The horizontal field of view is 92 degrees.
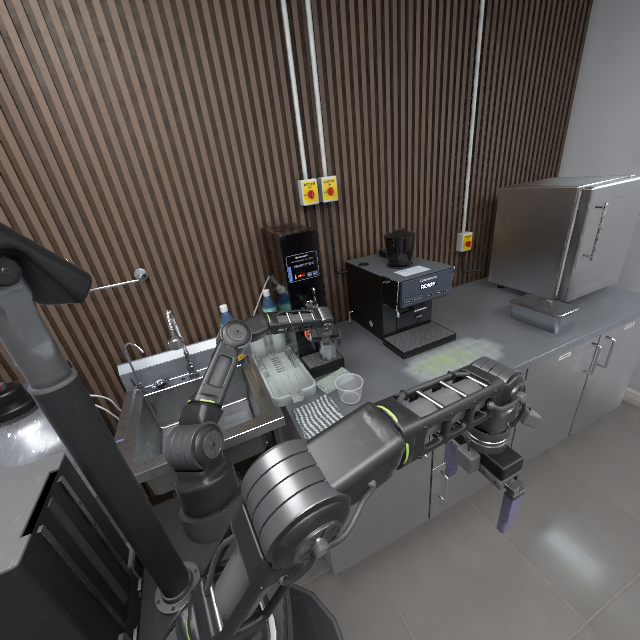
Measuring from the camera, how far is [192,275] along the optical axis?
137.9 cm

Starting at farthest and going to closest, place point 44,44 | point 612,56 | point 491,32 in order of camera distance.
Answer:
point 612,56
point 491,32
point 44,44

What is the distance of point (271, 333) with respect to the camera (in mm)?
1003

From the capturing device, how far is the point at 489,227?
2000 mm

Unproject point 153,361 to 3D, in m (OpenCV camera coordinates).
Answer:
(-0.770, 0.192, 1.417)

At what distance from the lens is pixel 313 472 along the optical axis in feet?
0.97

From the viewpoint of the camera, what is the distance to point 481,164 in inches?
70.69

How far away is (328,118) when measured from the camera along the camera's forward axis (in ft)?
4.54

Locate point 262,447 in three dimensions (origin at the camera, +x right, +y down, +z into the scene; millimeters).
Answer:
(-232, 514, 1236)

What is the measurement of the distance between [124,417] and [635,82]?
3041 mm

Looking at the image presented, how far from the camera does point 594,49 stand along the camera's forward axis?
176.8cm

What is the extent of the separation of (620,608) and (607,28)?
2813 mm

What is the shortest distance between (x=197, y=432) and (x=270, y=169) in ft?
3.69

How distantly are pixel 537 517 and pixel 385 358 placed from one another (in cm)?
111.5

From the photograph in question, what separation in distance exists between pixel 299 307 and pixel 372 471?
3.379 feet

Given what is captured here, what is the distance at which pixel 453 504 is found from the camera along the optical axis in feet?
4.87

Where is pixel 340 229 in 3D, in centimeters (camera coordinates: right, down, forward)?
(10.6, -47.0, 159.0)

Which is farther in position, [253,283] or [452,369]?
[253,283]

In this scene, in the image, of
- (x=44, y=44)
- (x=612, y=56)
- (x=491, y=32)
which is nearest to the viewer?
(x=44, y=44)

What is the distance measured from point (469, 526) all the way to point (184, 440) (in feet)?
4.97

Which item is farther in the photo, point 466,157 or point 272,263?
point 466,157

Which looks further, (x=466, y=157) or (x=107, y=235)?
(x=466, y=157)

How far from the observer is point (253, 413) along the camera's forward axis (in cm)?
146.3
